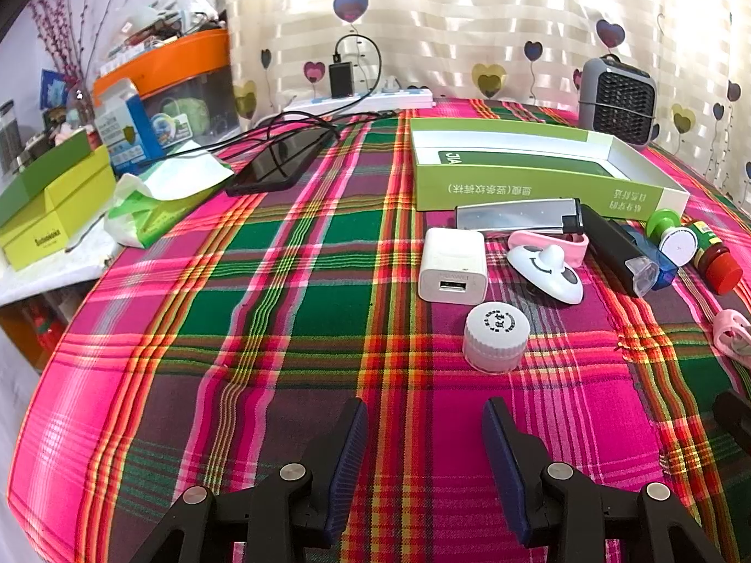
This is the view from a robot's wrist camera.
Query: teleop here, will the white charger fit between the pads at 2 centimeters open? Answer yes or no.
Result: No.
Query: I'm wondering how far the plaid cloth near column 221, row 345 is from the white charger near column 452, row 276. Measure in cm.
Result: 12.1 centimeters.
